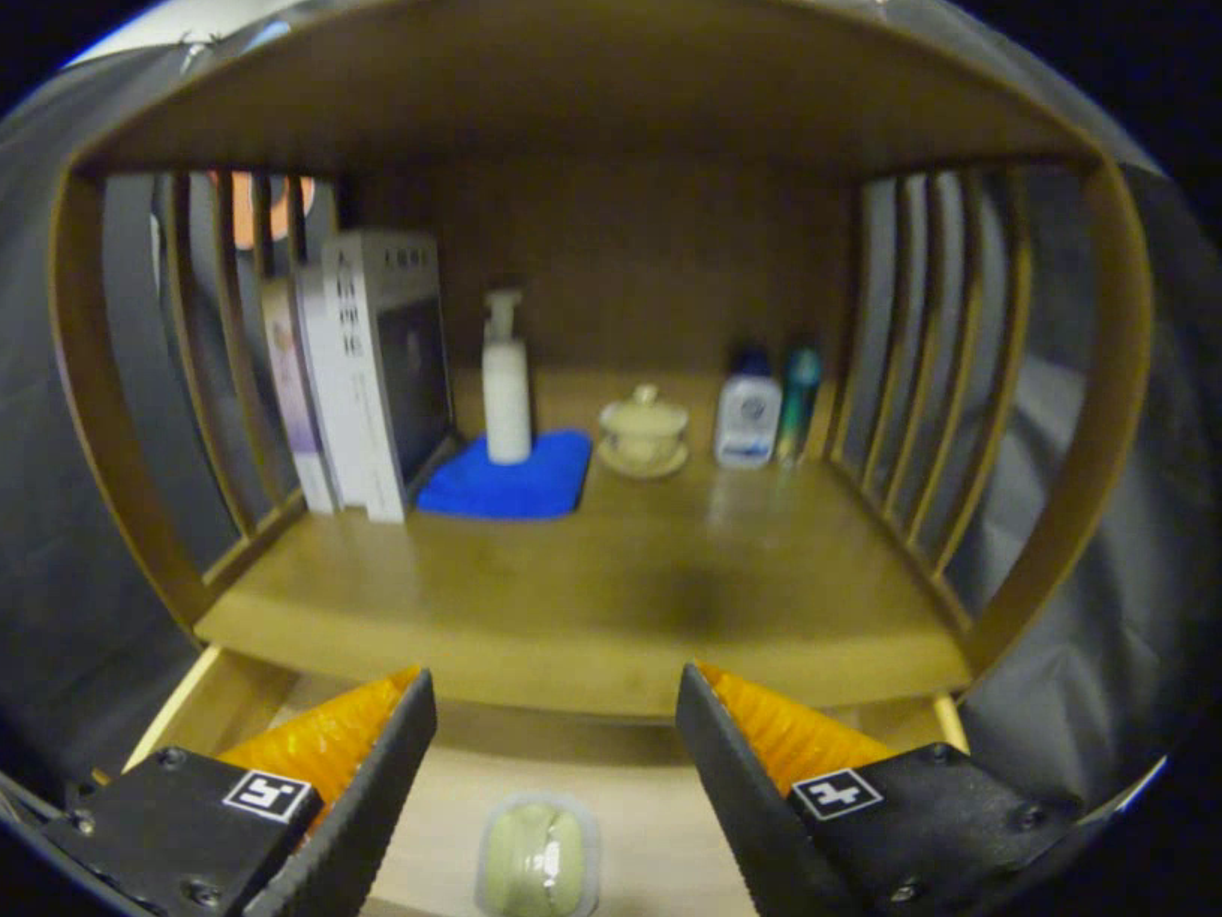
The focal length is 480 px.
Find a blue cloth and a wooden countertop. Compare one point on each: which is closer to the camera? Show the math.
Blue cloth: pixel (509, 477), depth ≈ 43.1 cm
Wooden countertop: pixel (581, 595), depth ≈ 30.9 cm
Depths: 30.9 < 43.1
Closer: wooden countertop
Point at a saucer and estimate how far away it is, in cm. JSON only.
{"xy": [644, 471], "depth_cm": 44.3}
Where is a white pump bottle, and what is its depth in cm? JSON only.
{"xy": [505, 378], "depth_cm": 44.4}
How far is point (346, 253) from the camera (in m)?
0.281
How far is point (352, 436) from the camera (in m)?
0.362
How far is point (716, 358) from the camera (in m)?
0.449
